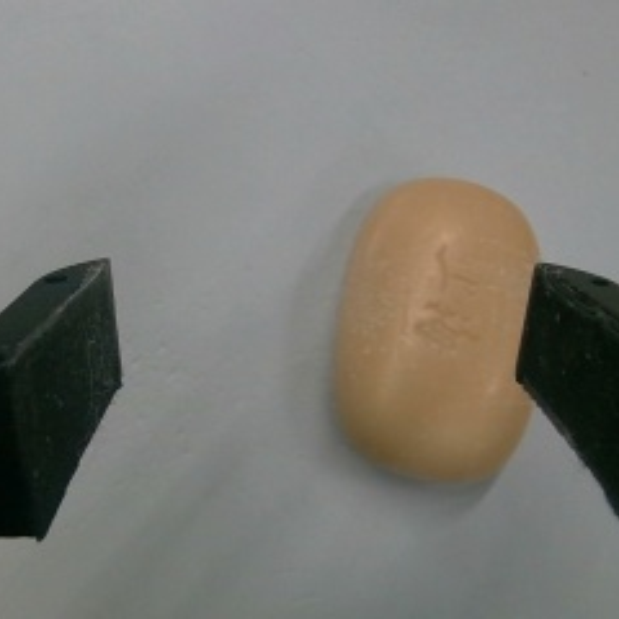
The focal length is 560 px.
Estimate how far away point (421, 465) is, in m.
0.15
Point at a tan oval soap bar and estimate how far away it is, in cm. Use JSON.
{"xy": [434, 403], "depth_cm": 14.7}
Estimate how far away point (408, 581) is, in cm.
15.5
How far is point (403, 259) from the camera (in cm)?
16.0
